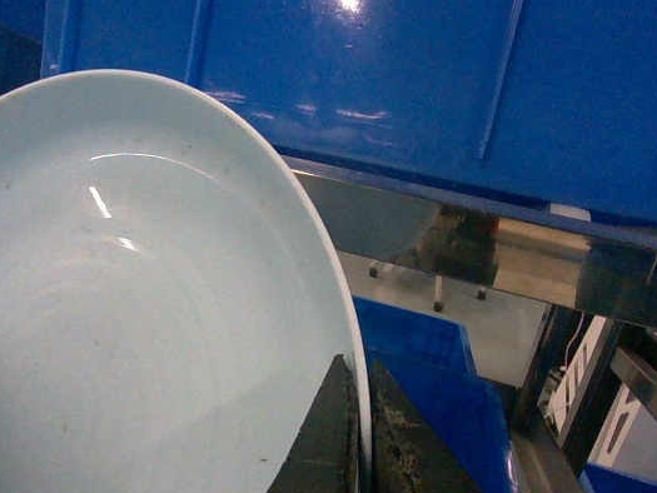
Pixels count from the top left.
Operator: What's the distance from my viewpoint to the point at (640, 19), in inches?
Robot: 10.6 in
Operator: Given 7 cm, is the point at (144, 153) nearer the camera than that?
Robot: no
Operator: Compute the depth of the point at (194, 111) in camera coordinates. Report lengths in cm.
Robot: 12.0 cm
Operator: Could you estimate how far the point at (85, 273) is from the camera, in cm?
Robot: 13.7 cm
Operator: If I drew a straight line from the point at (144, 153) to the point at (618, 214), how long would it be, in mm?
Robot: 256 mm
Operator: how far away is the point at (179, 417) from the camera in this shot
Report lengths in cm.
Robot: 11.6 cm
